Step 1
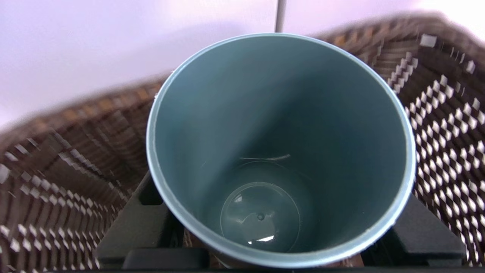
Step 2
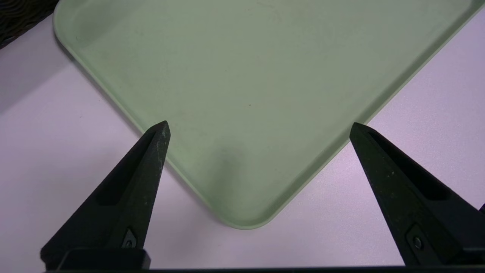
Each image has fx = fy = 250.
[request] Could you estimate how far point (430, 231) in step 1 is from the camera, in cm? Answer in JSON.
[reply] {"result_cm": 7.8}
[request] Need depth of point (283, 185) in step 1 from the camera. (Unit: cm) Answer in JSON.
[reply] {"result_cm": 16.4}
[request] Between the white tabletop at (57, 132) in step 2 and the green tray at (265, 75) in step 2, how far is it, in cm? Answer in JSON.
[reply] {"result_cm": 19.5}
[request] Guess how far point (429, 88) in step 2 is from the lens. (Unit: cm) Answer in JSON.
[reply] {"result_cm": 25.2}
